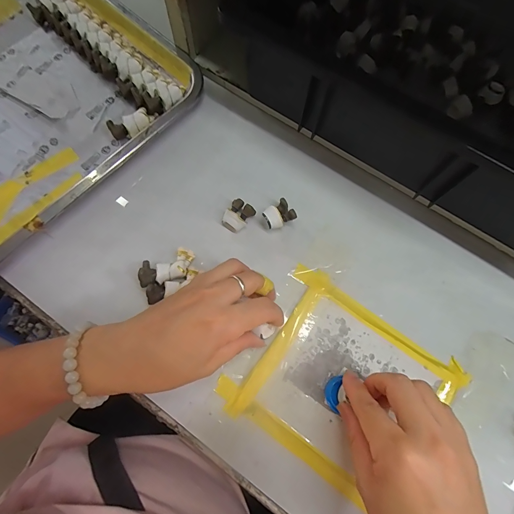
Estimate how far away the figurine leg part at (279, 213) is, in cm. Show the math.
Endpoints: (267, 225), (294, 209)
Physical size ≈ 2.9 cm
Size in pixels = √((294 − 267)² + (225 − 209)²) = 31 px
Focal length ≈ 310 px
Distance from the camera = focal length × physical size / size in pixels = 310 × 2.9 / 31 = 29.0 cm
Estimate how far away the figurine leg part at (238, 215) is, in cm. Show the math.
Endpoints: (248, 203), (228, 229)
Physical size ≈ 3.1 cm
Size in pixels = √((248 − 228)² + (229 − 203)²) = 33 px
Distance from the camera = focal length × physical size / size in pixels = 310 × 3.1 / 33 = 29.1 cm
